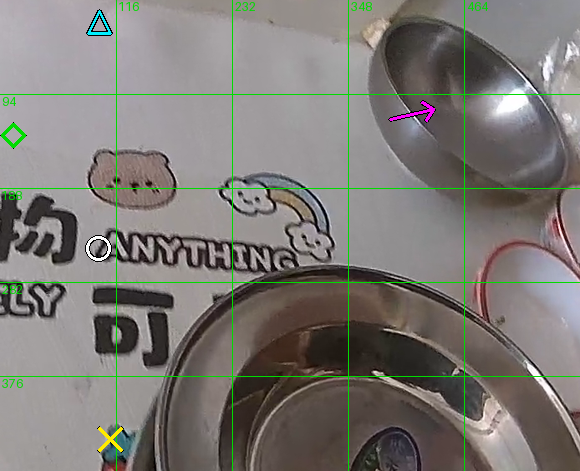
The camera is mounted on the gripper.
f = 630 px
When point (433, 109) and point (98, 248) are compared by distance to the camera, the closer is point (98, 248).
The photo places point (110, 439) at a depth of 8.1 inches.
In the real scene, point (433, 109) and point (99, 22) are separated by 7.3 inches, point to point.
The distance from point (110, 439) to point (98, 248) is 3.1 inches.
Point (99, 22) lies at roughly 12.4 inches from the camera.
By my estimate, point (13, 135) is 10.2 inches from the camera.
